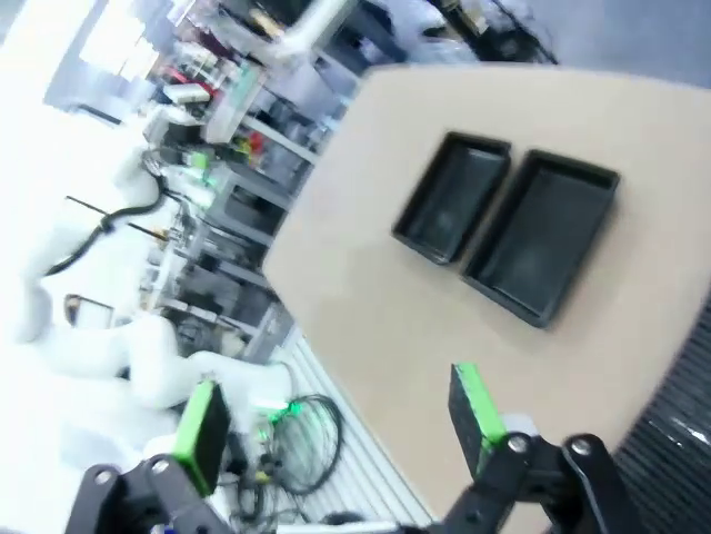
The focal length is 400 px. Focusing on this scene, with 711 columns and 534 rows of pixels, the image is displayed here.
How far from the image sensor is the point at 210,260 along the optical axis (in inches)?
98.55

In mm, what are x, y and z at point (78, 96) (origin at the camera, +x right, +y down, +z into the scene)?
(-3168, -2051, 3475)

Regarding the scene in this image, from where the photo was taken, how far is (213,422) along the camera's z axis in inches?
4.61

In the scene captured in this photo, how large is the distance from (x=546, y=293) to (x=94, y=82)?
5.279 meters

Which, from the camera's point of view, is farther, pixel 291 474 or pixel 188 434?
pixel 291 474

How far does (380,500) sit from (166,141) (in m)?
0.782

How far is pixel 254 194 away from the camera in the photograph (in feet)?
8.833

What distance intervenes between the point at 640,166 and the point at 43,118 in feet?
13.576

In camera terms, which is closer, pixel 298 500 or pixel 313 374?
pixel 298 500

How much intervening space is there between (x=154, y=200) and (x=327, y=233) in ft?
1.182

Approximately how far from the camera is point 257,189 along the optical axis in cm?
243.6

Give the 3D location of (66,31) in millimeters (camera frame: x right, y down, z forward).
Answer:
(-2684, -2260, 2502)

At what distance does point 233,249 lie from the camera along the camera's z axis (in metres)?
2.723

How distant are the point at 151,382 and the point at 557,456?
79.7 cm

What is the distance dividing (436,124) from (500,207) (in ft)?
0.905

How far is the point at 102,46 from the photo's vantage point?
133.38 inches

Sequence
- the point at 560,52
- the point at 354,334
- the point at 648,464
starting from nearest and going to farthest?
the point at 648,464
the point at 354,334
the point at 560,52

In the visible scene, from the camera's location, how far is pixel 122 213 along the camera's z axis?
69.6 centimetres

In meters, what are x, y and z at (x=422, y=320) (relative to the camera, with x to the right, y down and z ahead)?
(0.091, 0.061, 0.544)

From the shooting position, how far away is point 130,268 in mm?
2317

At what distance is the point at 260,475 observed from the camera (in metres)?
0.850

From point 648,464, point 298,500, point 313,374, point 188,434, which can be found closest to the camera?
point 188,434
